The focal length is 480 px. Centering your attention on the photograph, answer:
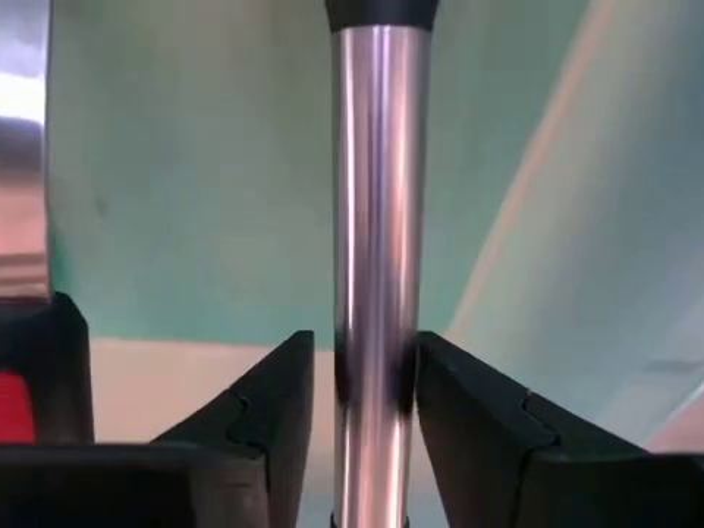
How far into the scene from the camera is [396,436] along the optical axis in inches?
3.68

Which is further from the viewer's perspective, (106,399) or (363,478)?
(106,399)

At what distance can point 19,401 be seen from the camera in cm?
7.1

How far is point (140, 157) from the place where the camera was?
113mm

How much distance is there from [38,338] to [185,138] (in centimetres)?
5.9

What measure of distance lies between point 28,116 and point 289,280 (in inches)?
3.37

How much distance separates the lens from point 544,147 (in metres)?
0.122

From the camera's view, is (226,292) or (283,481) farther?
(226,292)

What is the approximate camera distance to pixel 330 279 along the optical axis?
145mm

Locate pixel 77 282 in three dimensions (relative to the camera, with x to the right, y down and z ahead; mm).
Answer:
(-83, 6, 136)

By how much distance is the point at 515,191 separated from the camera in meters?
0.130

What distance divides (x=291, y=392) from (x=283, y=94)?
68mm

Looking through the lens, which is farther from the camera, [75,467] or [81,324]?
[81,324]

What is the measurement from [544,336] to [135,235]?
0.456 feet

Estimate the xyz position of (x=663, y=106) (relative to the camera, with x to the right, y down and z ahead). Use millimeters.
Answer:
(74, -38, 118)

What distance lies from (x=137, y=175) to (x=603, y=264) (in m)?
0.138

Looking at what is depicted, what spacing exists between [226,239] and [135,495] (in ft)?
0.336

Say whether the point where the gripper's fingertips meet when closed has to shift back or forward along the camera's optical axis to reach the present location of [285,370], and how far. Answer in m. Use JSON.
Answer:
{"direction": "back", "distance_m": 0.029}

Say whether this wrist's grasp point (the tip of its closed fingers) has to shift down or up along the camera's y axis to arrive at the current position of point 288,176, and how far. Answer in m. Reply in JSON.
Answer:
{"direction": "up", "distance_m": 0.043}

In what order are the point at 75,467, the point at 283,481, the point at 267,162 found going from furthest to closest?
the point at 267,162 → the point at 283,481 → the point at 75,467

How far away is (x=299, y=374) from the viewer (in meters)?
0.081

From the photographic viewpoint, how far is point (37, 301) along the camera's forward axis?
2.93 inches

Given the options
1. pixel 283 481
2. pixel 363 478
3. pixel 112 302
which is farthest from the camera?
pixel 112 302

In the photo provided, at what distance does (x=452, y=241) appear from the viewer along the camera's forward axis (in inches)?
5.50

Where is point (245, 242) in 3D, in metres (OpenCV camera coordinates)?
(-0.030, -0.006, 0.133)

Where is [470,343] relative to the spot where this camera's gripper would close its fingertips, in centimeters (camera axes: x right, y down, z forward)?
(3.9, 0.8, 5.9)

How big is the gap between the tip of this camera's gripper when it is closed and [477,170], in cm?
5.6
